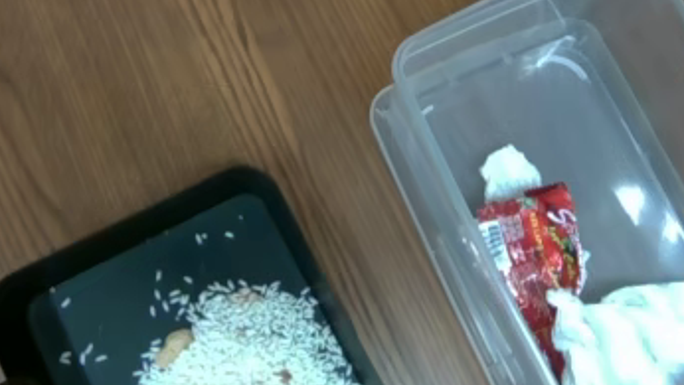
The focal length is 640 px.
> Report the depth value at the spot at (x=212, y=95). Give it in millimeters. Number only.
448
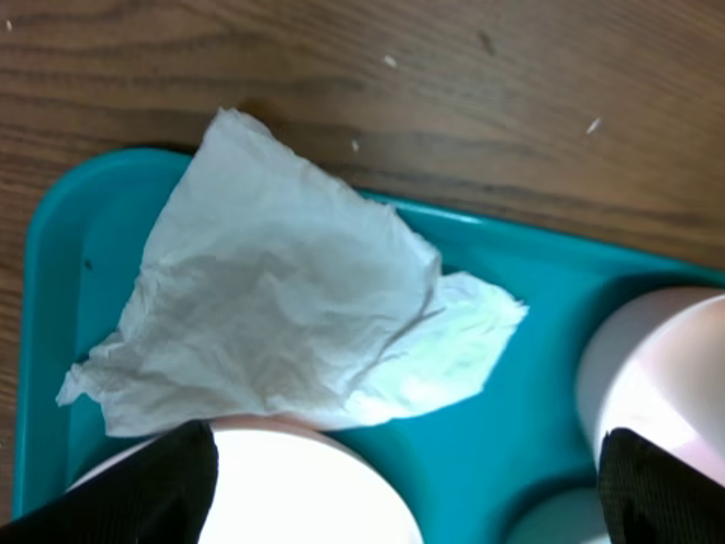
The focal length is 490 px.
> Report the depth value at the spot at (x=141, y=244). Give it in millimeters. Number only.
218
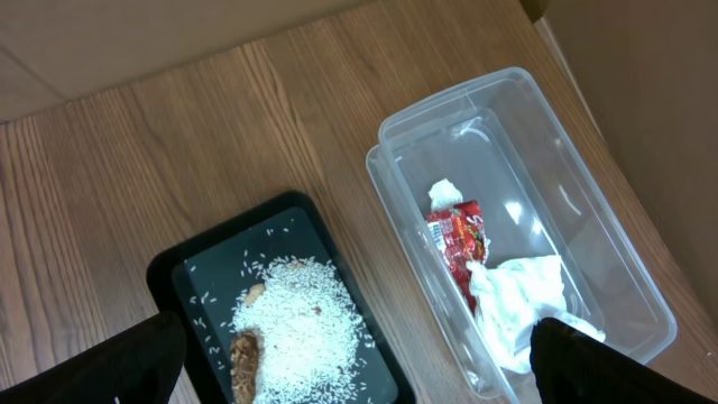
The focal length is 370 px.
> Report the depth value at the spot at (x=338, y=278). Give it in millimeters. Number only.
421
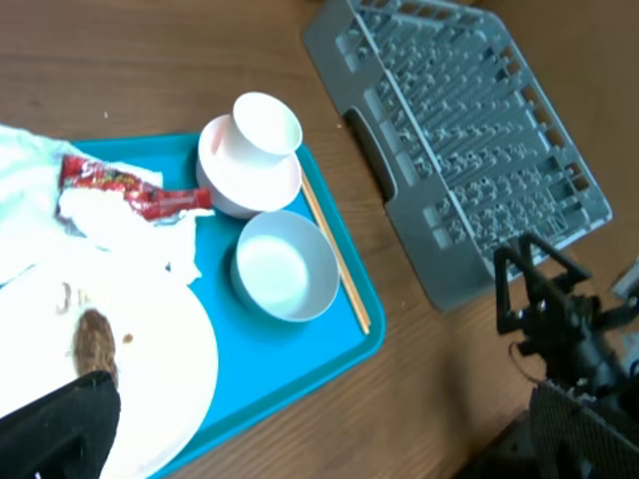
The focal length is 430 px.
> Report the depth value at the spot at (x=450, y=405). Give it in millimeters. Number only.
553
